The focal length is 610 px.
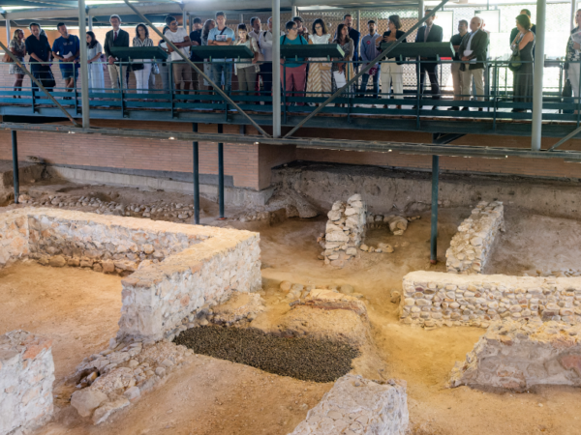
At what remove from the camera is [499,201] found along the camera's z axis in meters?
11.9

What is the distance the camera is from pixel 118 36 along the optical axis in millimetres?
12339

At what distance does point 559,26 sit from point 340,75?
5103 mm

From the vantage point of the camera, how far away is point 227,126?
14.5 metres

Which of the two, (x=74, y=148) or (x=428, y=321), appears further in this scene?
(x=74, y=148)

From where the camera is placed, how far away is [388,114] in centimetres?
1050

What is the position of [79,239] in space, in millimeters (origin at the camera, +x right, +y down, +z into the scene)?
(-3397, 352, 9868)

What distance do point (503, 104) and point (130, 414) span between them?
7.19 meters

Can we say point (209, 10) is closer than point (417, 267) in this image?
No

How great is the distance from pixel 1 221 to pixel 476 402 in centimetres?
750

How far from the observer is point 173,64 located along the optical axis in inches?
498

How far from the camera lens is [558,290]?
8.39 meters

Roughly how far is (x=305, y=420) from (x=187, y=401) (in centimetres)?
163

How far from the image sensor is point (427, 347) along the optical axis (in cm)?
814

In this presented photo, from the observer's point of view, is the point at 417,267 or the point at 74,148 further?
the point at 74,148

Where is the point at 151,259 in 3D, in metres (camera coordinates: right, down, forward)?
(-2.16, 0.65, 9.47)

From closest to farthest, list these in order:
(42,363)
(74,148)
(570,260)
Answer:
1. (42,363)
2. (570,260)
3. (74,148)

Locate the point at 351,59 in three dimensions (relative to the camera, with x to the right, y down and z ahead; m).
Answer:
(1.13, -2.95, 11.27)

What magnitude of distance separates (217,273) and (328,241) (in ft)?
12.5

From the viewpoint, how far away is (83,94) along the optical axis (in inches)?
379

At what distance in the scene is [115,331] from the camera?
7440 mm

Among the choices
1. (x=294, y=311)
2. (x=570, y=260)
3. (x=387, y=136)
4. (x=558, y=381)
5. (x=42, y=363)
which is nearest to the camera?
(x=42, y=363)

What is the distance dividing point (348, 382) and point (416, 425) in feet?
3.80
